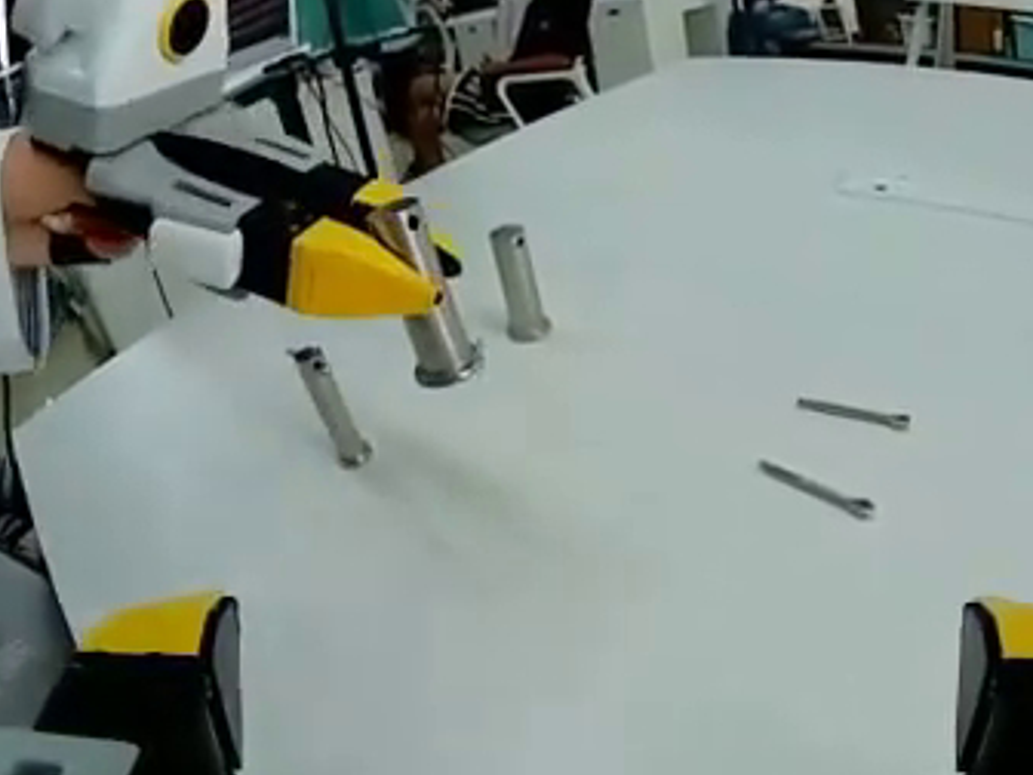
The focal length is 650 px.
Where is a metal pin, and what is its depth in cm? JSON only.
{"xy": [530, 324], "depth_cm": 37.0}
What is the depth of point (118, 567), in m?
0.25
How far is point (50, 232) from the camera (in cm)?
19.6
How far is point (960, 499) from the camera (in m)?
0.21
